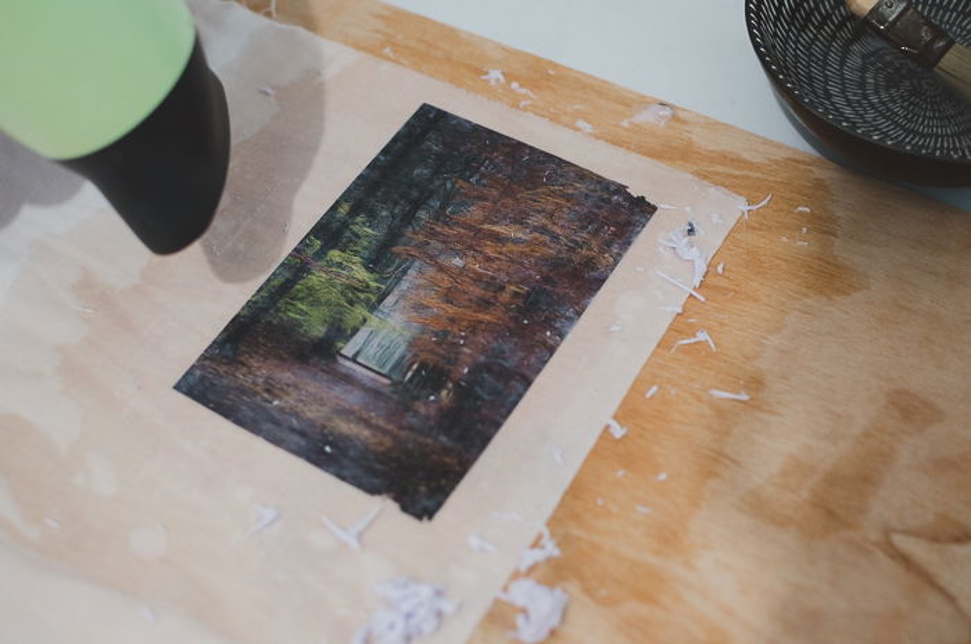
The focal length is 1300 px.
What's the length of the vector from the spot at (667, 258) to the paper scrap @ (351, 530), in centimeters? 14.9 cm
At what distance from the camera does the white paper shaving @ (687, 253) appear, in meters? 0.466 m
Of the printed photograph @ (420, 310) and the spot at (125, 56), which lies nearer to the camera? the spot at (125, 56)
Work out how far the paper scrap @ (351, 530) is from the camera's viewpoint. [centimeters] 41.5 cm
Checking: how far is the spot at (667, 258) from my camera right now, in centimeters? 46.6 cm
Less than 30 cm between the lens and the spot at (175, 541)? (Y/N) N
